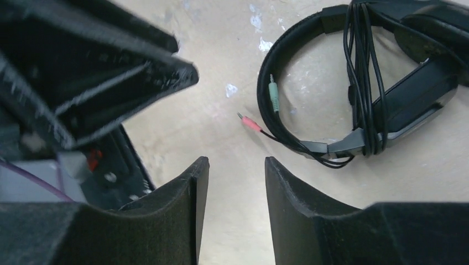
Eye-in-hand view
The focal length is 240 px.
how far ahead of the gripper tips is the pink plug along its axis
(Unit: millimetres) 116
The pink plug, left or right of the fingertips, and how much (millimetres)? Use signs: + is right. +13
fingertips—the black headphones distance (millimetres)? 183
